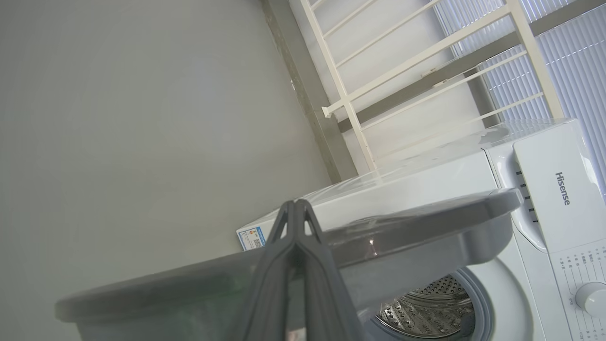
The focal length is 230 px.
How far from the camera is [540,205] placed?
0.332m

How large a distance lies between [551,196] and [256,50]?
1109mm

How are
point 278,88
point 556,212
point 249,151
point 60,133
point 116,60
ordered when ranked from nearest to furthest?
point 556,212, point 60,133, point 116,60, point 249,151, point 278,88

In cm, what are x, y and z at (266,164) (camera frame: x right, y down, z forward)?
(-14.2, -0.6, 90.6)

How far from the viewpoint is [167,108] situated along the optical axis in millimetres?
654

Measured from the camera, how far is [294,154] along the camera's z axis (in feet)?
3.471

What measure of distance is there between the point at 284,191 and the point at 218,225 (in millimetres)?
316

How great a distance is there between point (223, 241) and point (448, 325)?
58.4 cm

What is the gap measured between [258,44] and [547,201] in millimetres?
1146

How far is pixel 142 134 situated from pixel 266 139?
0.449m

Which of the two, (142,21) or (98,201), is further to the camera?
(142,21)

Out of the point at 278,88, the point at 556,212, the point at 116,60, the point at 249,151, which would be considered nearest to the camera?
the point at 556,212

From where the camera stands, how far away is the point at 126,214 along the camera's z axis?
510mm

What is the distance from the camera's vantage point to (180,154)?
65.2 centimetres

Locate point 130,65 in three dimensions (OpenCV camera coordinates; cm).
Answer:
(-46.4, -27.1, 60.3)

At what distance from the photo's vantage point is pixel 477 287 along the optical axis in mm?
393

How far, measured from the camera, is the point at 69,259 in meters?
0.414

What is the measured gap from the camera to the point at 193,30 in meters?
0.809

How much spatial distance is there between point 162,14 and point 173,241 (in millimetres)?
704

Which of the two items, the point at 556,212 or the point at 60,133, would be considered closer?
the point at 556,212

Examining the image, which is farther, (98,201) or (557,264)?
(98,201)

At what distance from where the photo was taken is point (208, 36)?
85.7 centimetres

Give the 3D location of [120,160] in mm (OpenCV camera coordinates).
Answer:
(-426, -13, 530)
